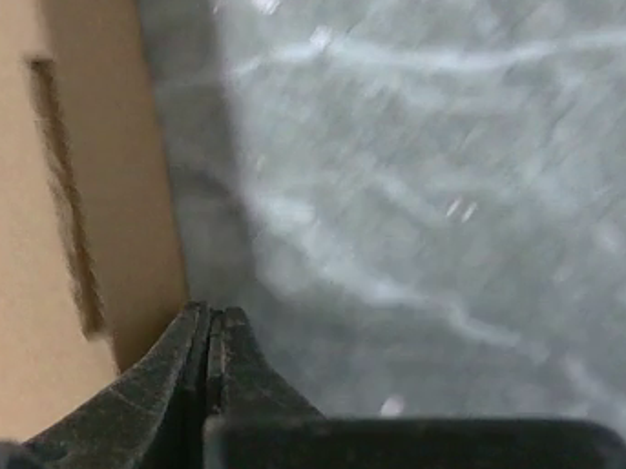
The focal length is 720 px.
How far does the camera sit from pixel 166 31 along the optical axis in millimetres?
144

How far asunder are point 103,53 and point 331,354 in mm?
75

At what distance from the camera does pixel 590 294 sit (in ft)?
0.437

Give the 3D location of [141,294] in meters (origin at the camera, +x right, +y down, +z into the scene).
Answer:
(-0.033, 0.012, 0.138)

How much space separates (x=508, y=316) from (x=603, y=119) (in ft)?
0.127

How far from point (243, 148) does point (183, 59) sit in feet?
0.073

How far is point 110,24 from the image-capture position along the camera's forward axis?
5.36 inches

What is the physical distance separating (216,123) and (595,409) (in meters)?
0.090

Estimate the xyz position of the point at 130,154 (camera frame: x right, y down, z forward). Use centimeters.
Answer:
(-3.6, -1.6, 13.9)

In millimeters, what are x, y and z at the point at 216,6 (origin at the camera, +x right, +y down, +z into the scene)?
(-19, -45, 140)

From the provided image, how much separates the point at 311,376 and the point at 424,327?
0.085 ft

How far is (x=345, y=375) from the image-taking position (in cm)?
14.8

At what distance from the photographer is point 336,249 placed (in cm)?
14.4

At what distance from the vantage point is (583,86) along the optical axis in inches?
4.99

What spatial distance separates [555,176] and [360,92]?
0.125 feet

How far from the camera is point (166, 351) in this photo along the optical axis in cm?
11.6

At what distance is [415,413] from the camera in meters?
0.146

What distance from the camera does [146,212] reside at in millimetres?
142
